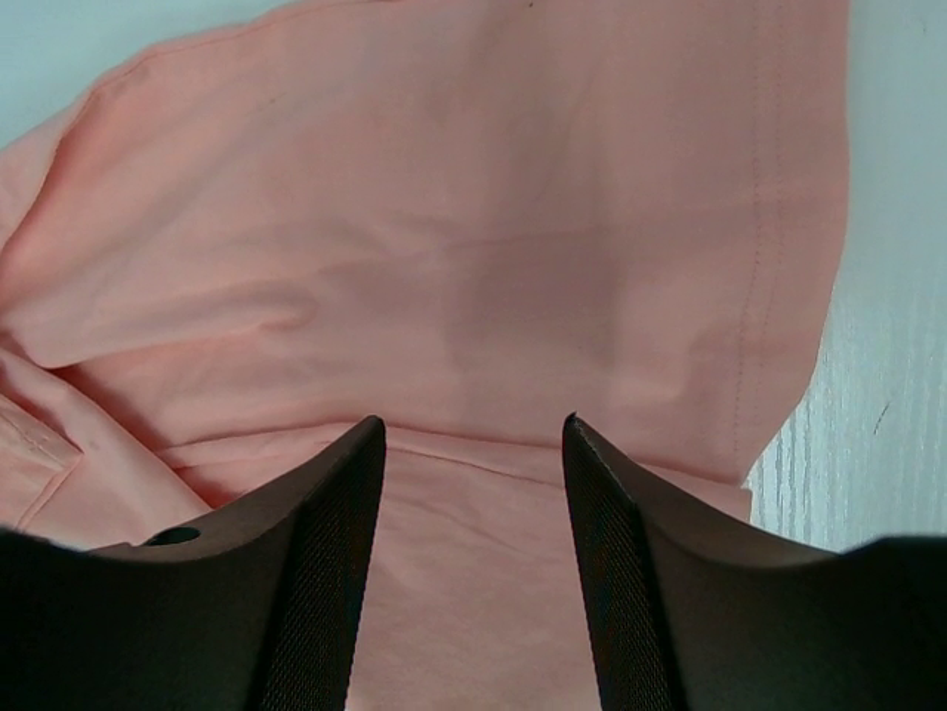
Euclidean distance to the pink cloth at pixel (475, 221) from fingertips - 8.5 centimetres
